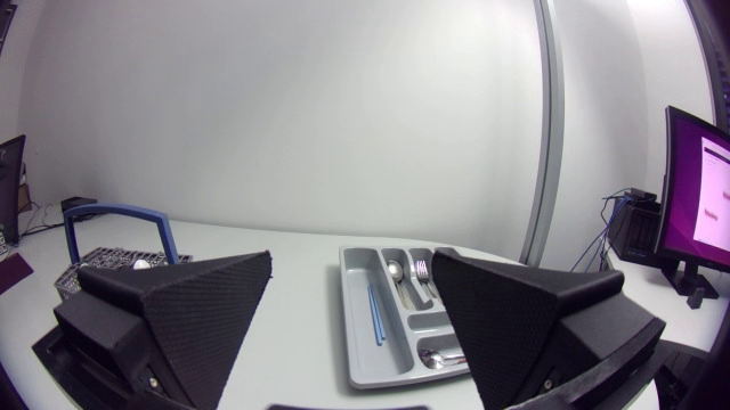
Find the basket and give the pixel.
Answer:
[112,242]

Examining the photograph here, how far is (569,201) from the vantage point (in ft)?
2.708

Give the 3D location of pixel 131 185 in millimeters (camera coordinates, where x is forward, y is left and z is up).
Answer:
(755, 891, 28)

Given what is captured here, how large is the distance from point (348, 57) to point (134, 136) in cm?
85.3

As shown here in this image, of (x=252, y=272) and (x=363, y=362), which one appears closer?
(x=252, y=272)

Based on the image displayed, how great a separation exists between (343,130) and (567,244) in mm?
1089

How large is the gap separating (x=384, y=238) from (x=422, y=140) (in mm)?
328

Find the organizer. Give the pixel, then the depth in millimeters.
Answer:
(392, 313), 389 millimeters

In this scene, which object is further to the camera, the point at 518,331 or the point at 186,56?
the point at 186,56

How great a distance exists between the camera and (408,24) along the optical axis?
687 millimetres

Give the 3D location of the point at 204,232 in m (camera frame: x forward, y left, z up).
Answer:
(0.716, 0.472, -0.130)

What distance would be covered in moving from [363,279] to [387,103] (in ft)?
1.658

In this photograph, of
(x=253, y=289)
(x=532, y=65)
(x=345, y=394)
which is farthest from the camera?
(x=532, y=65)

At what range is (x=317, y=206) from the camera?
0.801m

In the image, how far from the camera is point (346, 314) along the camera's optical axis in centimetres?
35.5

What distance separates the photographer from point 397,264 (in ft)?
1.869

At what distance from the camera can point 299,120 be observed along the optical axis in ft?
2.437

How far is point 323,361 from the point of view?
0.307m

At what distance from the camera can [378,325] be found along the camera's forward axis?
15.26 inches
